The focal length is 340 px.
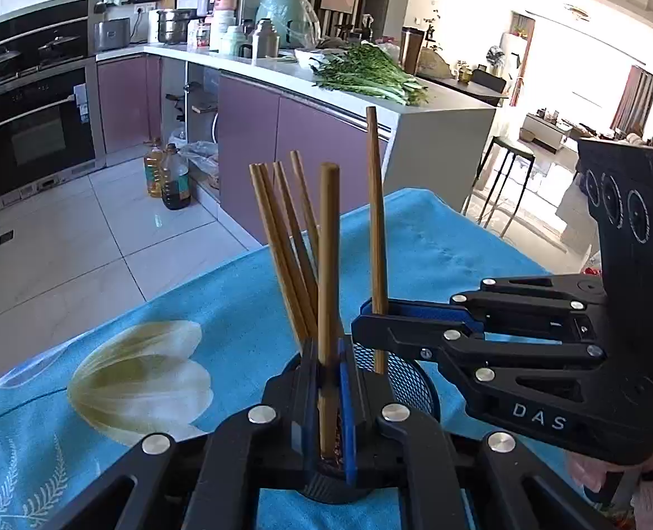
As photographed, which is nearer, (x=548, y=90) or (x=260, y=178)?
(x=260, y=178)

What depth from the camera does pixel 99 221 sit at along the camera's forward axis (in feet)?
4.93

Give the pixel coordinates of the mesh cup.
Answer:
(400, 385)

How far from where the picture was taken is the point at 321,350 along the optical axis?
4.42 inches

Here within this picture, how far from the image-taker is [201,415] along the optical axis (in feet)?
0.78

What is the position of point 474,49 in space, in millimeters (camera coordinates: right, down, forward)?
(2353, -3400, 4304)

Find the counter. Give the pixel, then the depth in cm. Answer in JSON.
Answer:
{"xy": [444, 115], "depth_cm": 77.7}

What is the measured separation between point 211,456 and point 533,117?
4.92 metres

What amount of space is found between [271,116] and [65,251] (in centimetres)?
119.2

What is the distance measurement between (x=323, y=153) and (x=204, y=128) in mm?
949

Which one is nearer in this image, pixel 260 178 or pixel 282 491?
pixel 260 178

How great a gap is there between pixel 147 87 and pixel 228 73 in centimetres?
114.0

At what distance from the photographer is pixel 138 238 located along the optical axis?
1457 mm

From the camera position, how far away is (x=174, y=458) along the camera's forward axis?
6.2cm

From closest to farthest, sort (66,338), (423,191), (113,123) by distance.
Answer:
1. (423,191)
2. (66,338)
3. (113,123)

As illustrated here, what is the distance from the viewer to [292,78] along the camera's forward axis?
838 mm

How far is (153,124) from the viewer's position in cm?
194.0

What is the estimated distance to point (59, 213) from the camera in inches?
58.68

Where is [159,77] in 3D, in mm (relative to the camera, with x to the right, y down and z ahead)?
(-971, -1085, 1614)
